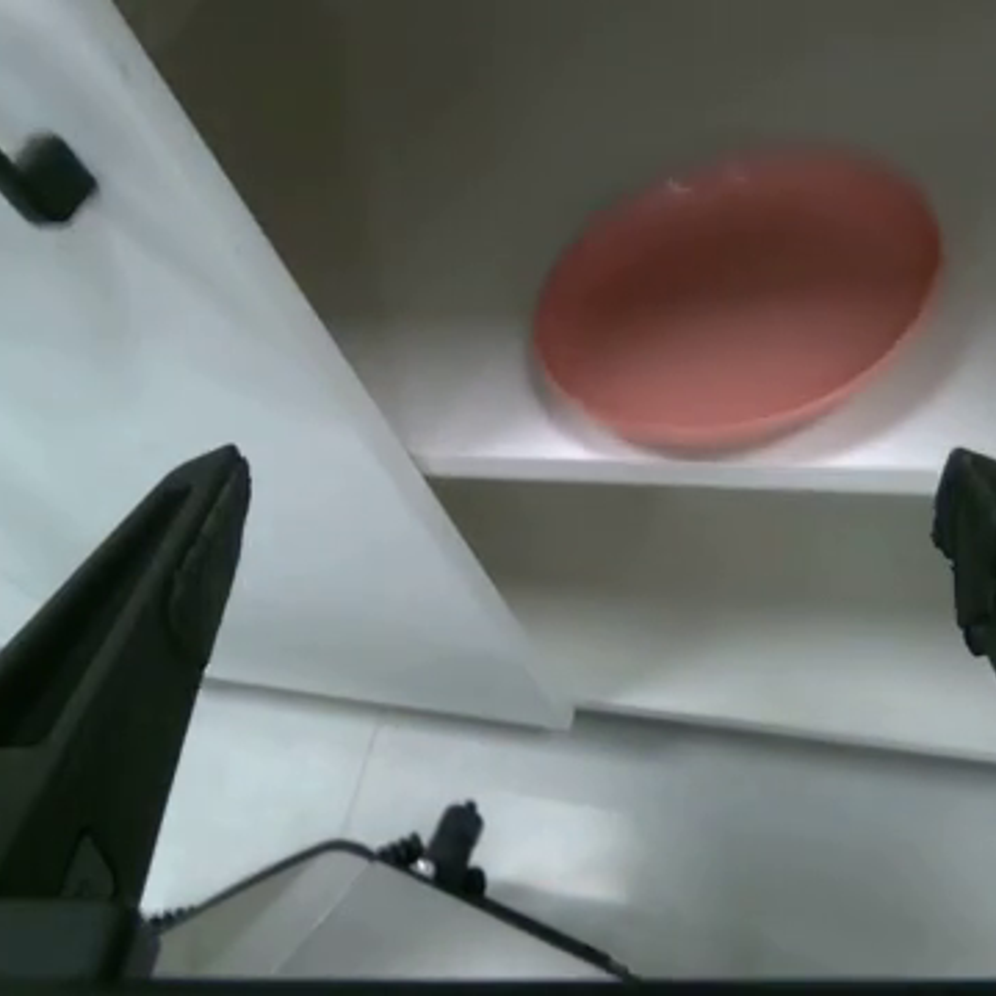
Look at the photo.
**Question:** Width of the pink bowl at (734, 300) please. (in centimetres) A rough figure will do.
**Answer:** 16 cm

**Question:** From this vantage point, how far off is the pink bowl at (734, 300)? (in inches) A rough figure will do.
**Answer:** 15 in

